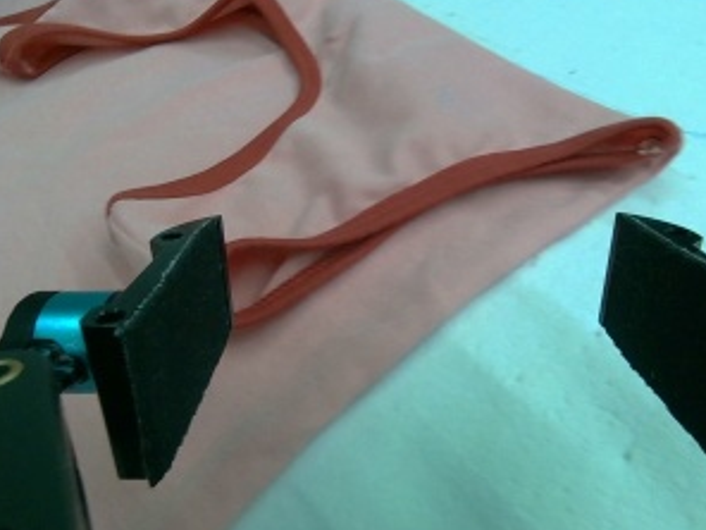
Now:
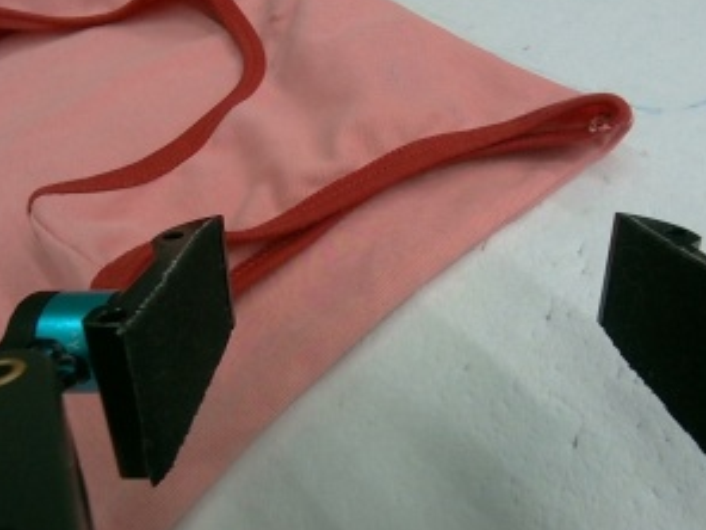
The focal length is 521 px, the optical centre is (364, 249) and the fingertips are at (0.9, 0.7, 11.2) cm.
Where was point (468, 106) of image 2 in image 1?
[519, 126]
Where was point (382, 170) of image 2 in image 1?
[436, 186]
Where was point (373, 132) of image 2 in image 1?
[427, 149]
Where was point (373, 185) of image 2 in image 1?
[427, 199]
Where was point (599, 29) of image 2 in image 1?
[646, 55]
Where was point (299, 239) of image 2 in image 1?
[356, 249]
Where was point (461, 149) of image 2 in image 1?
[513, 167]
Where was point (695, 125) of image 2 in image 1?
out of view
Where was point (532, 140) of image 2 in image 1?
[582, 161]
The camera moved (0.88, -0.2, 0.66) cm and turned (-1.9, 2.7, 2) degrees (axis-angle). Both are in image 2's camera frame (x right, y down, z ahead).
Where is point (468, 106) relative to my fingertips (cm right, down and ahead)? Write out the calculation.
Match in image 1: (519, 126)
Lens distortion: small
With the camera's turn undone = (519, 126) rotated by (1.9, -2.7, -2) degrees = (489, 104)
Parallax in x = 489 - 468 = 21 px
Pixels from centre = 489 - 364 = 125 px
Depth = (focal length * move right - pixels from centre * move ahead) / parallax = (521 * 0.88 - 125 * 0.66) / 21 = (458.48 - 82.5) / 21 = 375.98 / 21 = 17.9 cm
Right of the camera = (x - centre x) * depth / focal length = (468 - 364) * 17.9 / 521 = 3.6 cm
Down from the camera = (y - centre y) * depth / focal length = (106 - 249) * 17.9 / 521 = -4.9 cm
Offset = (right, down, depth) - fingertips = (3.6, -4.9, 17.9) - (0.9, 0.7, 11.2) = (2.7, -5.6, 6.7) cm
Between the fingers? no
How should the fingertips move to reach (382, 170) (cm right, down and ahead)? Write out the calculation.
Match in image 1: (436, 186)
Lens distortion: small
With the camera's turn undone = (436, 186) rotated by (1.9, -2.7, -2) degrees = (409, 167)
Parallax in x = 409 - 382 = 27 px
Pixels from centre = 409 - 364 = 45 px
Depth = (focal length * move right - pixels from centre * move ahead) / parallax = (521 * 0.88 - 45 * 0.66) / 27 = (458.48 - 29.7) / 27 = 428.78 / 27 = 15.9 cm
Right of the camera = (x - centre x) * depth / focal length = (382 - 364) * 15.9 / 521 = 0.5 cm
Down from the camera = (y - centre y) * depth / focal length = (170 - 249) * 15.9 / 521 = -2.4 cm
Offset = (right, down, depth) - fingertips = (0.5, -2.4, 15.9) - (0.9, 0.7, 11.2) = (-0.4, -3.1, 4.7) cm
Between the fingers? no
